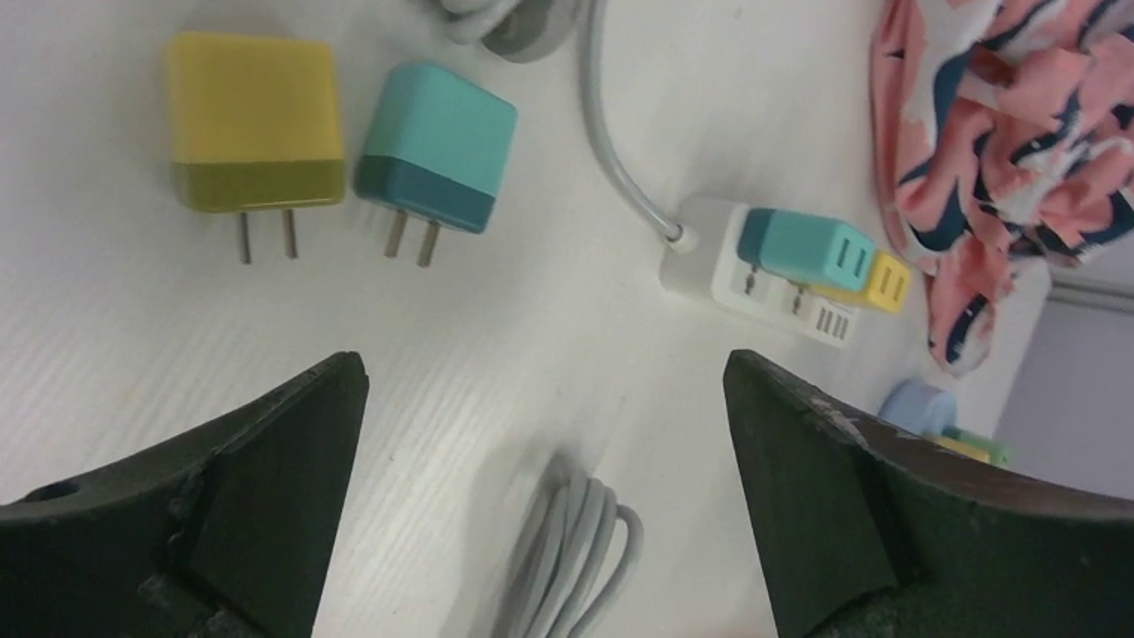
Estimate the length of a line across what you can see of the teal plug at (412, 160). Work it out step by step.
True span ≈ 4.4 cm
Edges: (366, 145), (498, 189)
Span in the image = √((498 - 366)² + (189 - 145)²) = 139 px
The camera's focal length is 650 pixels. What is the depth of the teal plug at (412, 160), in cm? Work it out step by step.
Depth = focal length × true span / span in the image = 650 × 4.4 / 139 = 20.6 cm
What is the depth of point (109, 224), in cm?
17.1
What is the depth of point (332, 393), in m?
0.12
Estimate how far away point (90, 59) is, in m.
0.16
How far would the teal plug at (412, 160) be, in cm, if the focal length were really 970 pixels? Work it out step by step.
Depth = focal length × true span / span in the image = 970 × 4.4 / 139 = 30.7 cm
